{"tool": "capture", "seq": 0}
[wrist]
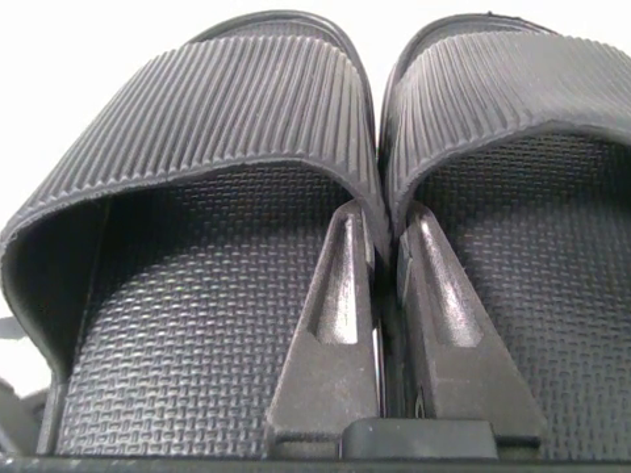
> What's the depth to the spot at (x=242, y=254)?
Roughly 4.9 in.
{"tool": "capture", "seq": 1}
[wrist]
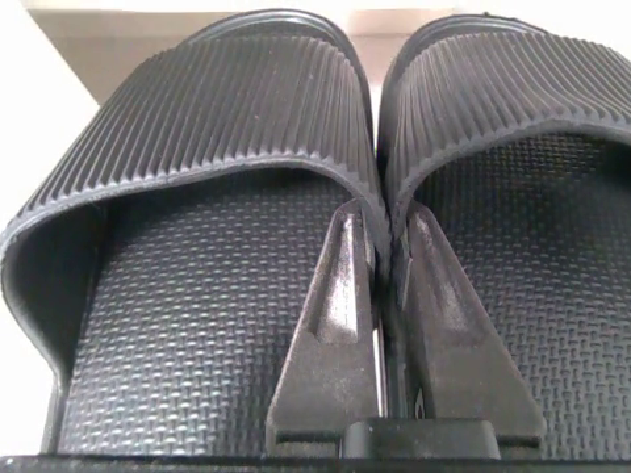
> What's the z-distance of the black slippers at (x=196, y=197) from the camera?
Roughly 6.6 in.
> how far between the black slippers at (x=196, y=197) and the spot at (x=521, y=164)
Roughly 4.8 in.
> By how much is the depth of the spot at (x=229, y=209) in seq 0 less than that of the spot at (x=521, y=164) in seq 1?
0.9 in.
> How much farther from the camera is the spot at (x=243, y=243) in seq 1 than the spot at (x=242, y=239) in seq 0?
1.3 in.
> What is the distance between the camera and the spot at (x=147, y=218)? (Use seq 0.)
Roughly 5.1 in.
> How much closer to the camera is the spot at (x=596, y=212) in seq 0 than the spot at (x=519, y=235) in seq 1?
1.1 in.
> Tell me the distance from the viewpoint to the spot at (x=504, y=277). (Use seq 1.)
Roughly 5.4 in.
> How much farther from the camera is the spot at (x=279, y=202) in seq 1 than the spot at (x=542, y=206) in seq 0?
1.7 in.
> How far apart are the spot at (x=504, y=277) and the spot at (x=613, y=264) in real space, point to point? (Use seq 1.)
Roughly 1.6 in.
